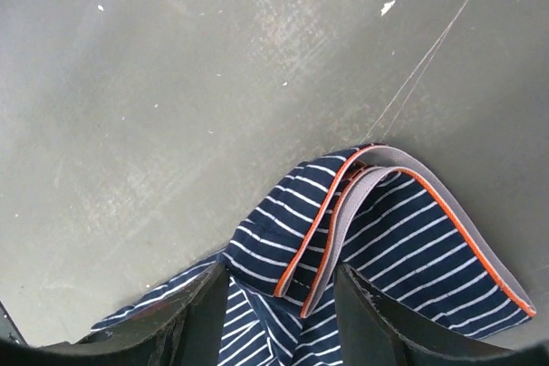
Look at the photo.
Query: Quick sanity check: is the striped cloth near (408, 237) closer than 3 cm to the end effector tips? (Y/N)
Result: N
